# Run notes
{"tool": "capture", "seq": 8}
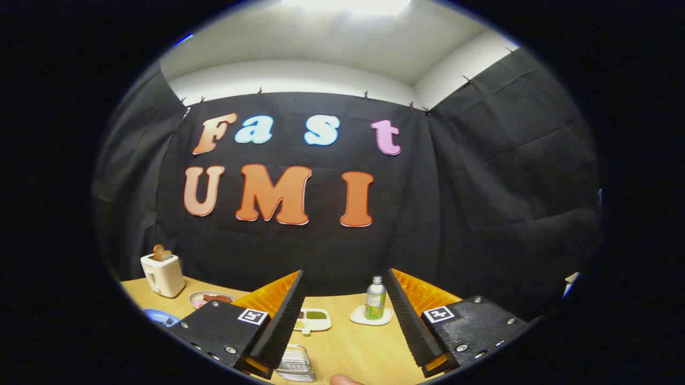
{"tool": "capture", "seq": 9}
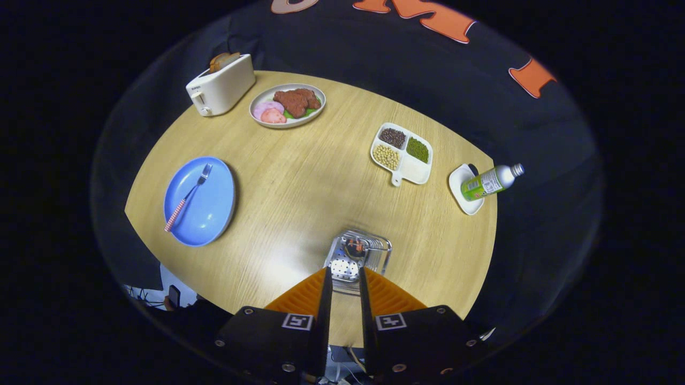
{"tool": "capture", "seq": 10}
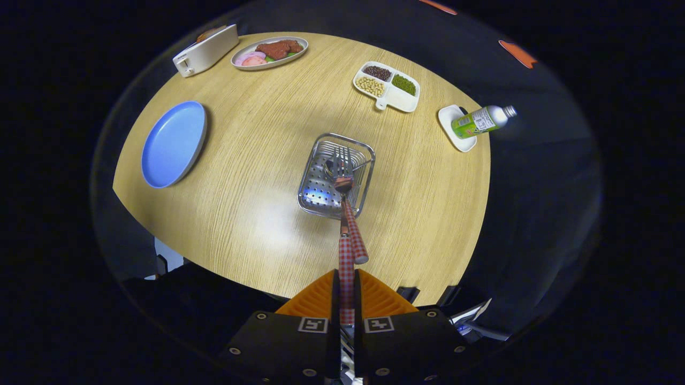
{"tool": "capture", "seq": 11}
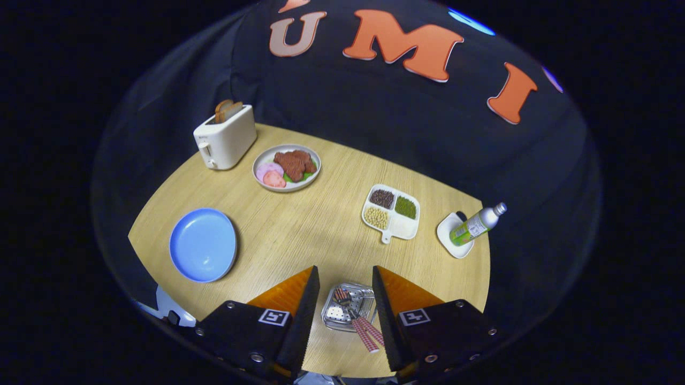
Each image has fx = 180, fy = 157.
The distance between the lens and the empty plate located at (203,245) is 0.296 metres.
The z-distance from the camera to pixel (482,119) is 0.384 metres.
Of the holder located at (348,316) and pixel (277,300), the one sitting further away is the holder located at (348,316).
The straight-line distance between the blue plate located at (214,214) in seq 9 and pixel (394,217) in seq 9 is 0.365 metres.
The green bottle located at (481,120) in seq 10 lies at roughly 0.243 metres from the camera.
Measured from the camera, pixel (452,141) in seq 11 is 0.506 metres away.
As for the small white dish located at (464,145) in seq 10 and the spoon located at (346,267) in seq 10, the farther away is the small white dish.
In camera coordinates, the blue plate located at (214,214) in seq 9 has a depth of 0.275 metres.
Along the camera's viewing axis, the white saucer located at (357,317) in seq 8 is 0.428 metres out.
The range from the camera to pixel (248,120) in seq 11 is 0.459 metres.
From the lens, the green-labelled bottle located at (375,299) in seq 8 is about 0.405 metres away.
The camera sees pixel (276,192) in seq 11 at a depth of 0.446 metres.
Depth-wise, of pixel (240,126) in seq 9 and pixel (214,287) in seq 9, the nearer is pixel (214,287) in seq 9.
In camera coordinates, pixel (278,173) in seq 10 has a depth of 0.268 metres.
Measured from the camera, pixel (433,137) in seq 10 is 0.337 metres away.
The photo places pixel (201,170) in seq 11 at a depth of 0.448 metres.
